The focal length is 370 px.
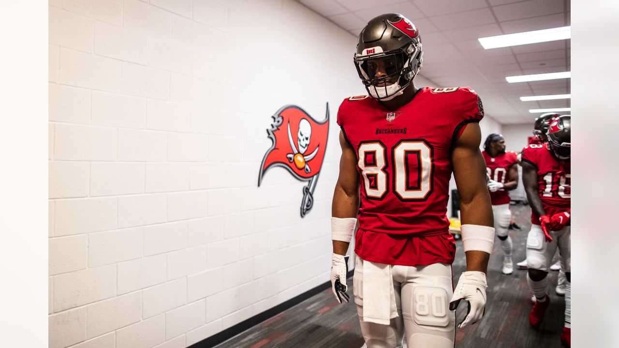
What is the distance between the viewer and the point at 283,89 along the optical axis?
136 inches

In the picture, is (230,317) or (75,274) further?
(230,317)

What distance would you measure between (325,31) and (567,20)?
8.70ft

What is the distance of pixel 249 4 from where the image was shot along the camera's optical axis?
302 cm

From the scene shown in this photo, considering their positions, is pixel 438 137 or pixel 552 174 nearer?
pixel 438 137

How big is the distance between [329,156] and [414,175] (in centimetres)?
274

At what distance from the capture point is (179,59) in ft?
8.10

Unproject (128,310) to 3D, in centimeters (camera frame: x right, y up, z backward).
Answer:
(-107, -80, -219)

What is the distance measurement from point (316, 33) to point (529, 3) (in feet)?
6.94

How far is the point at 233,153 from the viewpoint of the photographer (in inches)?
114

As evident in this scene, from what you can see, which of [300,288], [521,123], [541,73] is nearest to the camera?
[300,288]

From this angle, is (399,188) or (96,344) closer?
(399,188)

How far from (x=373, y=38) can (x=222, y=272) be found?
2059 mm

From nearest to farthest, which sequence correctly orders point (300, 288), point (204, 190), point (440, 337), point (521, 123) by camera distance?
1. point (440, 337)
2. point (204, 190)
3. point (300, 288)
4. point (521, 123)

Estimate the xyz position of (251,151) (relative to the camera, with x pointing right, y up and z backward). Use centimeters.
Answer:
(-48, 18, -306)

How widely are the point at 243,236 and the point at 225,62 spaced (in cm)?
136

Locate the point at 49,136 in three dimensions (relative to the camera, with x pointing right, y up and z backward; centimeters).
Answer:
(-128, 18, -183)

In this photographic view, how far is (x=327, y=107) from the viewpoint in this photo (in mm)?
4102

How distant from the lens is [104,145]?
2062mm

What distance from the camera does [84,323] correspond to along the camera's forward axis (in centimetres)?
199

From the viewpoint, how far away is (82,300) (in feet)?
6.47

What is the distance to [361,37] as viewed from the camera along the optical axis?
59.1 inches

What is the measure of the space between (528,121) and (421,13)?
12.3 metres
